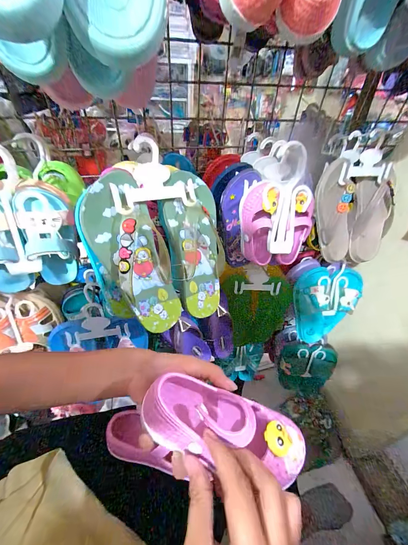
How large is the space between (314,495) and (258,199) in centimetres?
78.8

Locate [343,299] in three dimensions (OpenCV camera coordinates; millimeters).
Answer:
(349, 67, 578)

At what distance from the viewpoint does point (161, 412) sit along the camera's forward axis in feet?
0.627

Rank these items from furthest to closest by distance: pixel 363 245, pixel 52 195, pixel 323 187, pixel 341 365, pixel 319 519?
1. pixel 341 365
2. pixel 319 519
3. pixel 363 245
4. pixel 323 187
5. pixel 52 195

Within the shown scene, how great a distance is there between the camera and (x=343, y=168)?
16.48 inches

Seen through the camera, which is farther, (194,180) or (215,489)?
(194,180)

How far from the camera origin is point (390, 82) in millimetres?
449

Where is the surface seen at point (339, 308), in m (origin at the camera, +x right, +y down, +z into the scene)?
(0.346, 0.091, 0.591)

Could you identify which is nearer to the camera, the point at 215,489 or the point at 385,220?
the point at 215,489

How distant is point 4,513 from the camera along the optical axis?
24.5 cm

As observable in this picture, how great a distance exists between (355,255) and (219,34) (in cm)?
47.0

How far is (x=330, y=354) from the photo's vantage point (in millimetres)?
735

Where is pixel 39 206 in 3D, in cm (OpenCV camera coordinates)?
(-22.1, -8.9, 31.0)

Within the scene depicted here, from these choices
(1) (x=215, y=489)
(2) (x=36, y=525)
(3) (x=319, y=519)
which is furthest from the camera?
(3) (x=319, y=519)

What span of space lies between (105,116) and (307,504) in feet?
3.289

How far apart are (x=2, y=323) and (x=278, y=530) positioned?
0.572 metres

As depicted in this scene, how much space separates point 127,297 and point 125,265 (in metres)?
0.050

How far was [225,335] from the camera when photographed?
0.515m

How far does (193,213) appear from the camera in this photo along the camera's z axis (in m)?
0.346

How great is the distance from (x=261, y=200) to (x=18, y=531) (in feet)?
1.581

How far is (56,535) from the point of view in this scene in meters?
0.240

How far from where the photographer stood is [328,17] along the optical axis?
20.4cm
